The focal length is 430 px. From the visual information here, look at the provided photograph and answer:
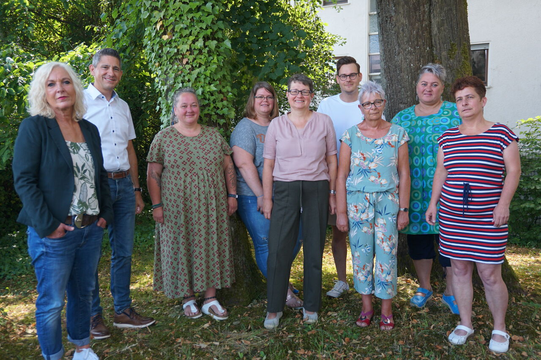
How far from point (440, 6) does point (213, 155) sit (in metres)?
2.78

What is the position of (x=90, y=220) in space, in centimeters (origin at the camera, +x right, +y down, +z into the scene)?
(-118, 27, 285)

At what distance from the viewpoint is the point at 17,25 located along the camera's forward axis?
836 centimetres

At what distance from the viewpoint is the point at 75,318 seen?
2979 mm

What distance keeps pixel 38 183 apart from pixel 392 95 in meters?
3.50

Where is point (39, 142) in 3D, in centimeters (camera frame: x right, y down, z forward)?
(-138, -23, 259)

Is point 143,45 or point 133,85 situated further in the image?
point 133,85

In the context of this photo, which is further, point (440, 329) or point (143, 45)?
point (143, 45)

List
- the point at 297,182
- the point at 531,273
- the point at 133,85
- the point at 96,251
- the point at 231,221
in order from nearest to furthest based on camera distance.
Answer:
the point at 96,251 < the point at 297,182 < the point at 231,221 < the point at 531,273 < the point at 133,85

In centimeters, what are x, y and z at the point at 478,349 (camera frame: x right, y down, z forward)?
(155, 126, 323)

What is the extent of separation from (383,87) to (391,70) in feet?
0.70

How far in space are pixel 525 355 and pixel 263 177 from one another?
236cm

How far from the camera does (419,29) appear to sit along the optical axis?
4445 mm

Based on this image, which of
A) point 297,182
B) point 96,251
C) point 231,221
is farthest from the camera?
point 231,221

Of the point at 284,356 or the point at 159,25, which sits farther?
the point at 159,25

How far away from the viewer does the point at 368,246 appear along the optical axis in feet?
11.5

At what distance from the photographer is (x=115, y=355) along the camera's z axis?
333cm

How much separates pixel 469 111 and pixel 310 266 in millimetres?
1723

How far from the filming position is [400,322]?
3725mm

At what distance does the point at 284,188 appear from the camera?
3.55 meters

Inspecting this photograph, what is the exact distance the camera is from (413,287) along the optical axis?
4555mm

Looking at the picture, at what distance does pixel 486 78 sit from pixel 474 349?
35.5 feet

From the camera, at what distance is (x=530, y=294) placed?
14.4ft
